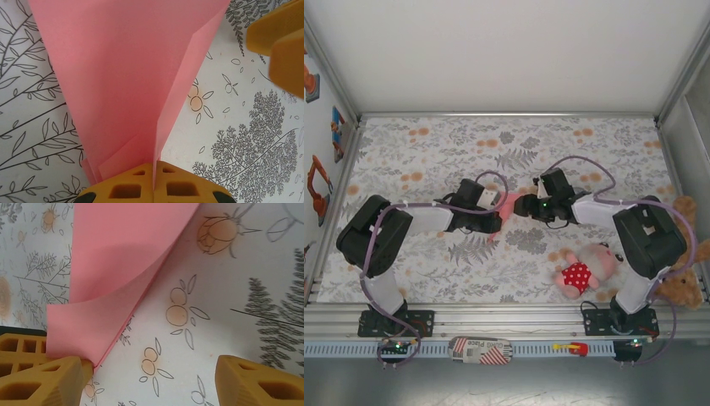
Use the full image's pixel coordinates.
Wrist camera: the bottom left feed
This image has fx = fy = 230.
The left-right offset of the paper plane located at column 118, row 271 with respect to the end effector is 2 cm to the left.
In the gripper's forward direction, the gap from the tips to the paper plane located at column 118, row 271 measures 6 cm.
